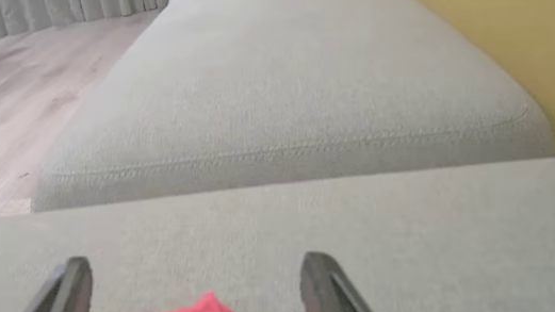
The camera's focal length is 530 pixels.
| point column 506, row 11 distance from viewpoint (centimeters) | 74.4 |
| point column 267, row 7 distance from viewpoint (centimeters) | 98.3 |
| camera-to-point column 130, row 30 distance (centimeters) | 304.9 |
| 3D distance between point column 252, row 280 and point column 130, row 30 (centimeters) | 301.0 |
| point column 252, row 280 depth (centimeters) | 26.5 |
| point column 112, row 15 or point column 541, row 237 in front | point column 541, row 237 |
